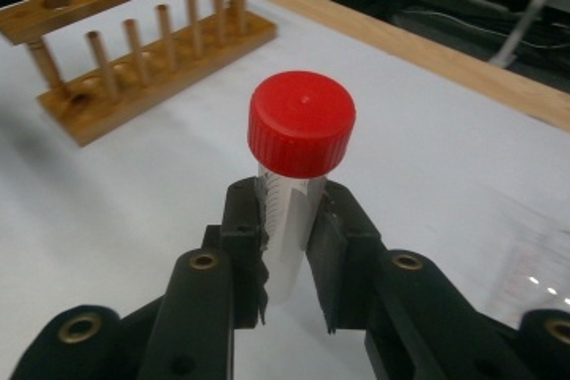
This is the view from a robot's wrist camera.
> What distance separates the red cap near x=301, y=106 from the camera, in m?
0.054 m
> Before I do anything, I need to know how wide the red cap near x=301, y=106 is. Give it in m.
0.016 m
